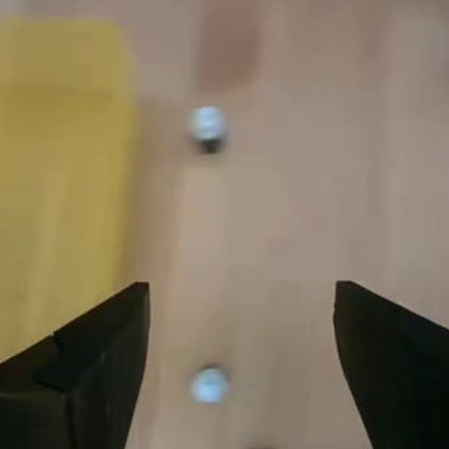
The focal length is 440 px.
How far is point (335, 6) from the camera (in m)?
0.332
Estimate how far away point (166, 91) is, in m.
0.325
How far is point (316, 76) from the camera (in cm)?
32.1
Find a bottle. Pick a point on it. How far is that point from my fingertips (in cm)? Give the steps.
Where the fingertips would meet: pixel (246, 302), depth ≈ 11.0 cm
Bottle: pixel (209, 382), depth ≈ 26.8 cm
Forward = object depth - fingertip depth = 26.8 - 11.0 = 15.8 cm
Right of the fingertips ≈ -0.8 cm
Down from the fingertips ≈ 7.7 cm
Straight-line distance = sqrt(forward^2 + right^2 + down^2) = sqrt(15.8^2 + (-0.8)^2 + 7.7^2) = 17.6 cm
